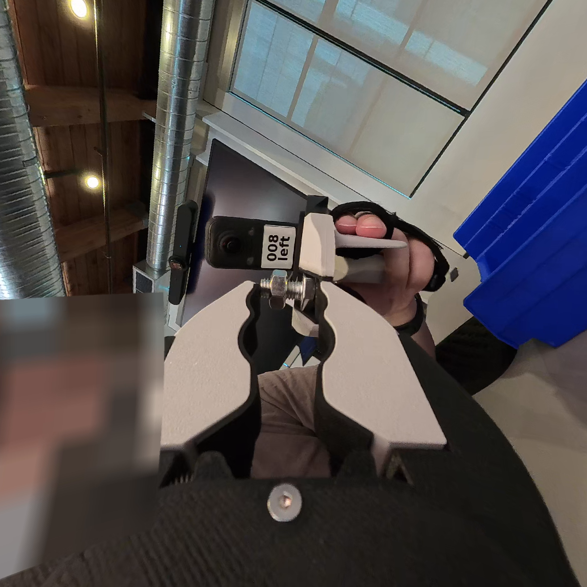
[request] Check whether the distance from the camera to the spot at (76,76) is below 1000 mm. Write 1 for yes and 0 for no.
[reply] 0
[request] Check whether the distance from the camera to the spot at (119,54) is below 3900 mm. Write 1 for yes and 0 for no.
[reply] 1
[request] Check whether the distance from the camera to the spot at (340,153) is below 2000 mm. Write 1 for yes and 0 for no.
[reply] 0
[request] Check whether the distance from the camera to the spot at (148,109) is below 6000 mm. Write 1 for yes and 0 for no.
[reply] 1
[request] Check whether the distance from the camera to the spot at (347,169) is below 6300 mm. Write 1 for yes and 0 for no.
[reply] 1
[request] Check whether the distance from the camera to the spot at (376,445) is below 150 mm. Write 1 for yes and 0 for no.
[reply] 1
